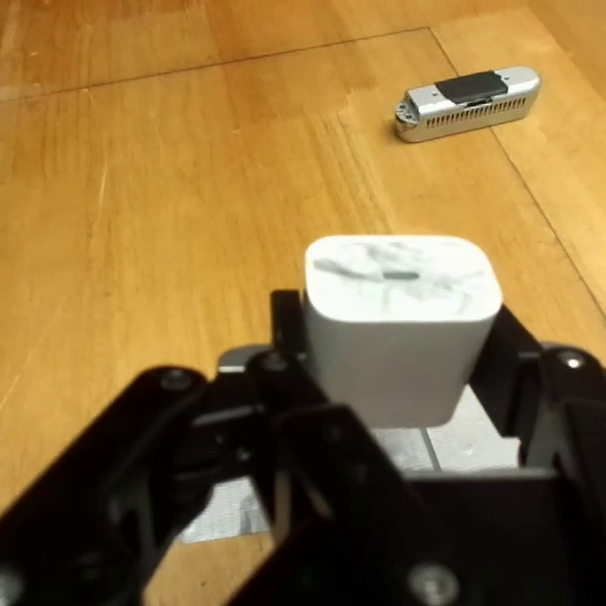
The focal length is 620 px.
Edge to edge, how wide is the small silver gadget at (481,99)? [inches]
roughly 1.3 in
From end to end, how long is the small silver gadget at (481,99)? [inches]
roughly 3.5 in
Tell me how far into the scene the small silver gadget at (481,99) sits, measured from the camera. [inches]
roughly 14.2 in
